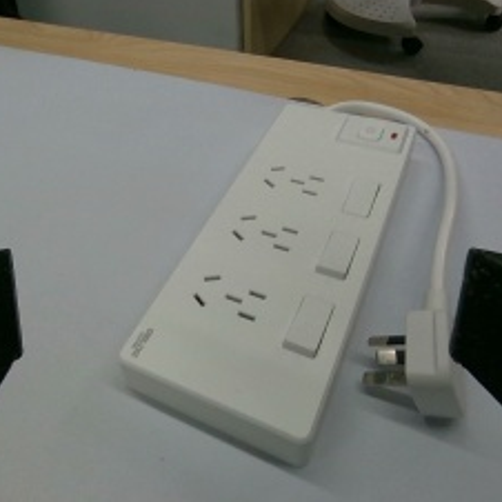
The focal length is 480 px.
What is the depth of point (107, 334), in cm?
24.3
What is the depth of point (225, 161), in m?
0.33
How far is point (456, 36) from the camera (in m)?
1.73
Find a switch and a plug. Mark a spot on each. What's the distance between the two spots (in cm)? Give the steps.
Switch: at (314, 314), depth ≈ 21.1 cm
Plug: at (420, 369), depth ≈ 18.2 cm
Offset across the image ≈ 3.7 cm
Depth offset = 21.1 - 18.2 = 2.9 cm
Total distance = √(offset across the image² + depth offset²) = √(3.7² + 2.9²) = 4.7 cm
